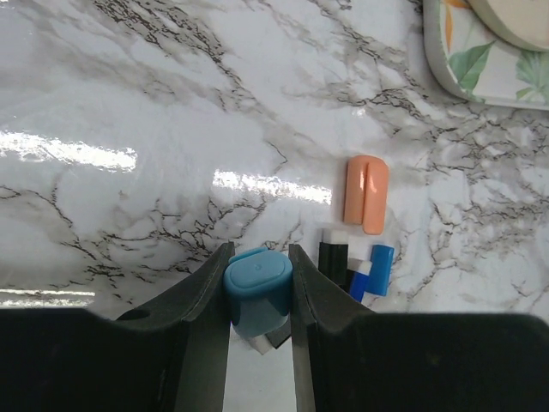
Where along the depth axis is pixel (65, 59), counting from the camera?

about 14 cm

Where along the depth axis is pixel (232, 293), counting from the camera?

about 11 cm

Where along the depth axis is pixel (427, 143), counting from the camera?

about 23 cm

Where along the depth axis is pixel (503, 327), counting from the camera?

about 3 cm

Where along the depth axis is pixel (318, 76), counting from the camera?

about 19 cm

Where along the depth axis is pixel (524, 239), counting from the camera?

about 28 cm

